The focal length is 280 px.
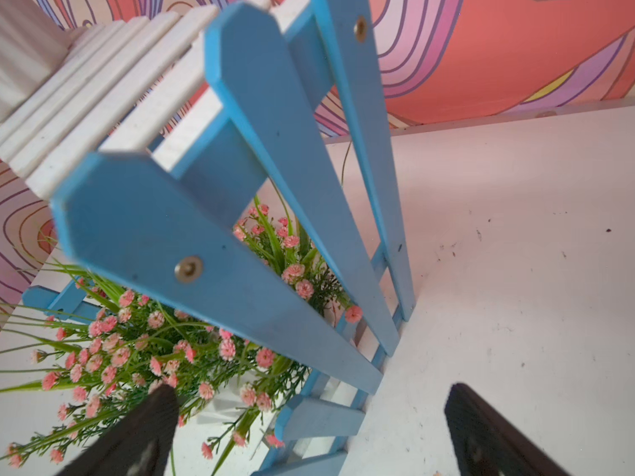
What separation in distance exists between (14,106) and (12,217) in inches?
25.46

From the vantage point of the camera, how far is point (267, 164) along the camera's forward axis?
0.255 ft

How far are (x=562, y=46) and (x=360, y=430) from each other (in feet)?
1.489

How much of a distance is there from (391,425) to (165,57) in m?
0.308

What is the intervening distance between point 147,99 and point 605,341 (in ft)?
1.180

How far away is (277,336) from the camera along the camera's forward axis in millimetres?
105

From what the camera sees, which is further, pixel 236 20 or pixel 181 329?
pixel 181 329

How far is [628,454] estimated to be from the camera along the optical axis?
0.687ft

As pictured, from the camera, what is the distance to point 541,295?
0.272 m

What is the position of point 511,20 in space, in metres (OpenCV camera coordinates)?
(0.221, -0.230, 0.325)

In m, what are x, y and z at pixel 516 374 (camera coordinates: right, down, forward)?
(0.175, 0.112, 0.251)

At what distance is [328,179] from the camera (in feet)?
0.322

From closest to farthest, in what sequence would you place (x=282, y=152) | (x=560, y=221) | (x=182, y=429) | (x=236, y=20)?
(x=236, y=20) < (x=282, y=152) < (x=560, y=221) < (x=182, y=429)

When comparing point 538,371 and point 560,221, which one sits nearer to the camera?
point 538,371

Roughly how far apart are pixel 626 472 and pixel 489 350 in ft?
0.341

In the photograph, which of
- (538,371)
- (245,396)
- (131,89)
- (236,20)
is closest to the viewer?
(236,20)

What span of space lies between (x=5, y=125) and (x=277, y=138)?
0.658 feet

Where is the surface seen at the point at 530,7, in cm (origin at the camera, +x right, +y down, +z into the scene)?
(23.2, -23.5, 31.3)

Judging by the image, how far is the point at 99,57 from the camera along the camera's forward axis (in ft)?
0.537

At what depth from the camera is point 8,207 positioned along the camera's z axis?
1.956 feet

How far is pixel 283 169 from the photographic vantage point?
8.1 centimetres

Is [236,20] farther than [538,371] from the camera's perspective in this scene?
No

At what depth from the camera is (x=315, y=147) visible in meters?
0.087
